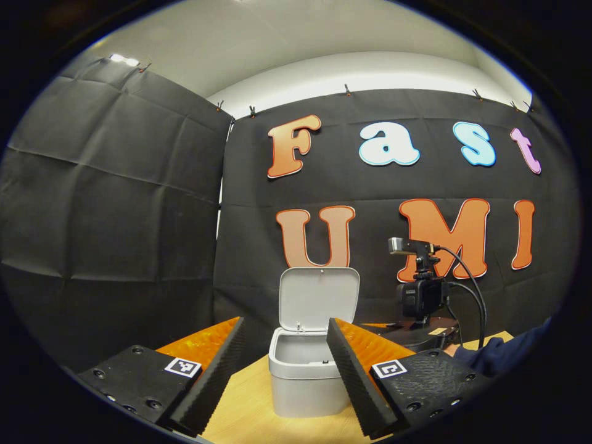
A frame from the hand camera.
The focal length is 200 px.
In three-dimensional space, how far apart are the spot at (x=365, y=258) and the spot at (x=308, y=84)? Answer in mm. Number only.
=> 1441
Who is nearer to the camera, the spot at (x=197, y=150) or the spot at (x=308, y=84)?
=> spot at (x=197, y=150)
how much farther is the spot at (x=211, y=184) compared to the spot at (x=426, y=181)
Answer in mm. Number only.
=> 311
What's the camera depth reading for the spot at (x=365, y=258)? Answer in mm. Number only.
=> 681
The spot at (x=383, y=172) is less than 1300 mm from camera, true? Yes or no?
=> yes
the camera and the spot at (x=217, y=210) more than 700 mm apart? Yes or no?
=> yes
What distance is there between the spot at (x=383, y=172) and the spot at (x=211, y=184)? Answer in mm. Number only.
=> 812
